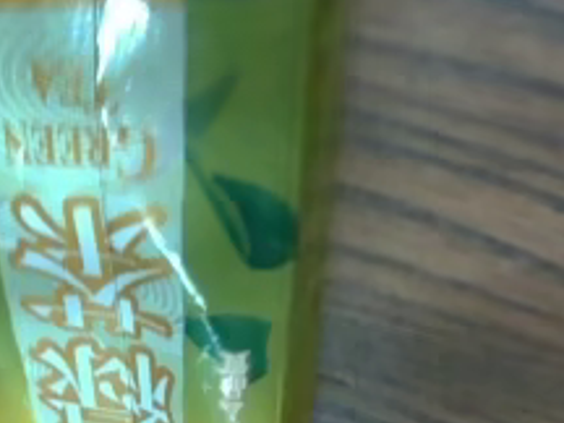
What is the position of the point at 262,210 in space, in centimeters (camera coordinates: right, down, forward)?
(-0.3, 0.0, 10.2)

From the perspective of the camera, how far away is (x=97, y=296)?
10.5cm

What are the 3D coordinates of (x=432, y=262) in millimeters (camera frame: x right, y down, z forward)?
(24, 9, 149)

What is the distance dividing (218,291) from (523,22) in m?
0.066

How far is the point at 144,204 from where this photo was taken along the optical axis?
3.93 inches

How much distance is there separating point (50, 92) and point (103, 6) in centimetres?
1.1

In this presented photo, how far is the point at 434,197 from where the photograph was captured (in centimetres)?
14.6

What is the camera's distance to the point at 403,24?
138 millimetres

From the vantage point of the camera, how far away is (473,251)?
0.148 m

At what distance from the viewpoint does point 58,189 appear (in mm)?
99

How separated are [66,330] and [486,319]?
0.076m

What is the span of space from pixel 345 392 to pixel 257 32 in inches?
3.19

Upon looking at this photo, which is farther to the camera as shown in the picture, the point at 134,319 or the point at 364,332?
the point at 364,332

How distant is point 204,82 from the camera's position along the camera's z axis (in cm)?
9.6

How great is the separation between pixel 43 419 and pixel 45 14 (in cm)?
5.7

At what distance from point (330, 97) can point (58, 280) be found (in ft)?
0.186

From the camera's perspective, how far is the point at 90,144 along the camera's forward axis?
9.7 centimetres

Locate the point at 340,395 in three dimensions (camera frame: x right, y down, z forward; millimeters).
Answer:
(10, 33, 156)

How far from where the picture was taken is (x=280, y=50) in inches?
3.78
